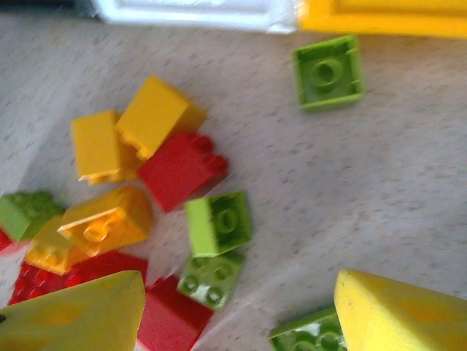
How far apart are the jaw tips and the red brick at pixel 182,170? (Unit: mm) 84
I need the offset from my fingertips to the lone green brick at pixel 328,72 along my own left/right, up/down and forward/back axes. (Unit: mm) right by 48 / up by 56 / forward by 90
